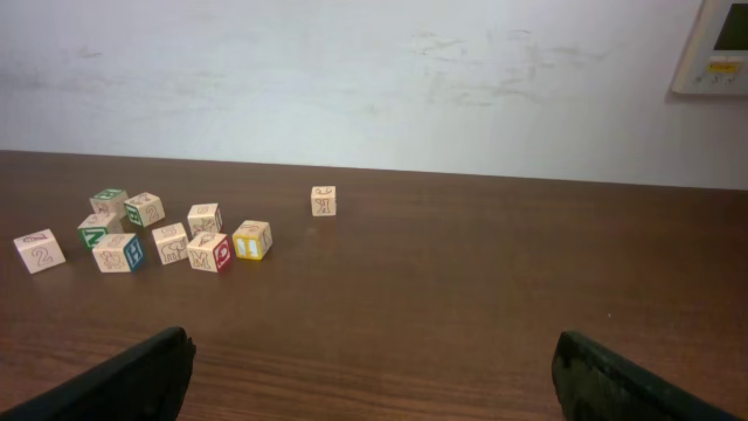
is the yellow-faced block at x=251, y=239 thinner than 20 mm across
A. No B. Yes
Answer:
A.
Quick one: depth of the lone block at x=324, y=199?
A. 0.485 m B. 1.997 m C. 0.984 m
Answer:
A.
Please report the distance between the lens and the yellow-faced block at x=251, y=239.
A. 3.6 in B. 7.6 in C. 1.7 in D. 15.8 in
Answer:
D.
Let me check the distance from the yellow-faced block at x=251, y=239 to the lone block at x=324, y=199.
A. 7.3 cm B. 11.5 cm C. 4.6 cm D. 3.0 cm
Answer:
B.
